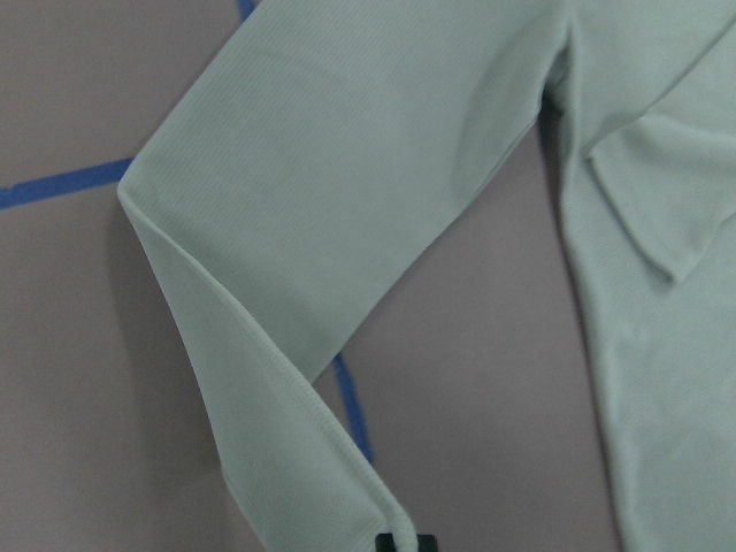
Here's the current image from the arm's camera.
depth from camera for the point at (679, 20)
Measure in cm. ~37.3 cm.
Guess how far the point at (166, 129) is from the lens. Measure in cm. ~27.2 cm.
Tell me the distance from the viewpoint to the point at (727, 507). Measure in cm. ~41.3 cm.
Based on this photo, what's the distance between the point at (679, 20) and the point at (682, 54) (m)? ~0.024 m.
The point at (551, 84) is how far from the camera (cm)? ~34.8 cm.
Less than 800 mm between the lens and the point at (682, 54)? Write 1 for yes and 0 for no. 1
